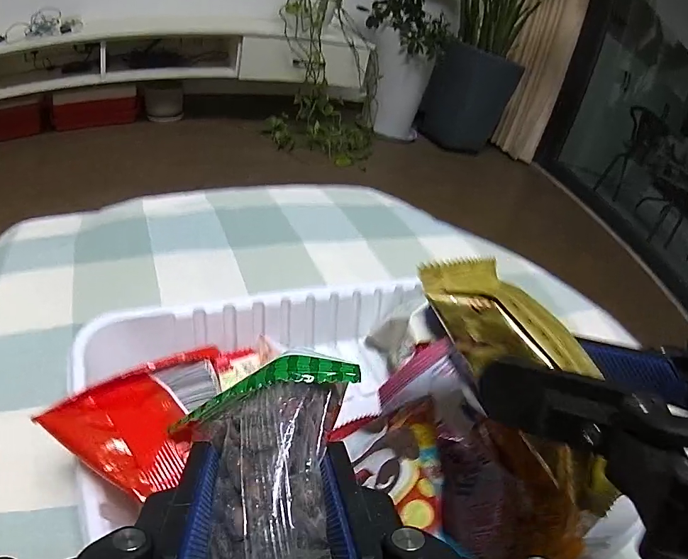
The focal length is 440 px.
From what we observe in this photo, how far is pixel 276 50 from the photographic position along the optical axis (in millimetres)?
1609

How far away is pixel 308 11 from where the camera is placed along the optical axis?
1558 millimetres

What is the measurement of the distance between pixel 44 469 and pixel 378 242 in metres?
0.32

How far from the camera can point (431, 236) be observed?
438 mm

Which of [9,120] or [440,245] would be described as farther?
[9,120]

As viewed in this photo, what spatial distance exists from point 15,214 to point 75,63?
2.954ft

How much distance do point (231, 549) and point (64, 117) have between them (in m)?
1.97

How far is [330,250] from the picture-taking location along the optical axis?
37.2 centimetres

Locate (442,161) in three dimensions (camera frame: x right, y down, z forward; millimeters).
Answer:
(497, -589, 2086)

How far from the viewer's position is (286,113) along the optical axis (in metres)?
1.98

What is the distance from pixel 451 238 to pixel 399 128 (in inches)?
70.83

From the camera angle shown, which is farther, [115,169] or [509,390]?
[115,169]

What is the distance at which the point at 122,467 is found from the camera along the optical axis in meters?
0.14

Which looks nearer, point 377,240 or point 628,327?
point 377,240

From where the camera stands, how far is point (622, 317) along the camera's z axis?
1.51 meters

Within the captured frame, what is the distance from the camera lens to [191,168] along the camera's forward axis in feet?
4.77

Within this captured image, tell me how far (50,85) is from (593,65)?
2.90 m

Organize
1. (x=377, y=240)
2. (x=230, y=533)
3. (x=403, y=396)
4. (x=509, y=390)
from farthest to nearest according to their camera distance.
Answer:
1. (x=377, y=240)
2. (x=403, y=396)
3. (x=509, y=390)
4. (x=230, y=533)

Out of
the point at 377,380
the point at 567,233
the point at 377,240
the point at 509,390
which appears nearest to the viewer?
the point at 509,390

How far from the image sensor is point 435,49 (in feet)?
6.13

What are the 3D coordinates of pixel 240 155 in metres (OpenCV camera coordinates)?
(-0.380, -0.484, 1.606)

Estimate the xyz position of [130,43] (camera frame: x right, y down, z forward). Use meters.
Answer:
(-0.856, -1.068, 1.538)

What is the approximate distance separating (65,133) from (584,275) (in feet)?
7.41
